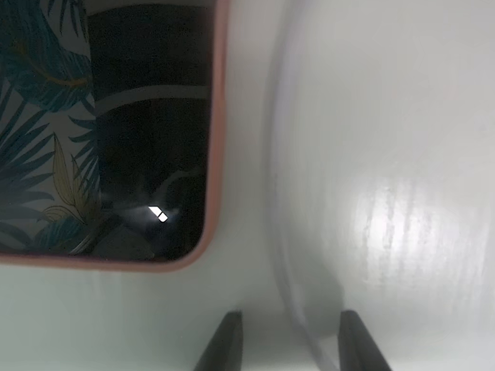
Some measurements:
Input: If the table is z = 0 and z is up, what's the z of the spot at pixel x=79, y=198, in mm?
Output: 0 mm.
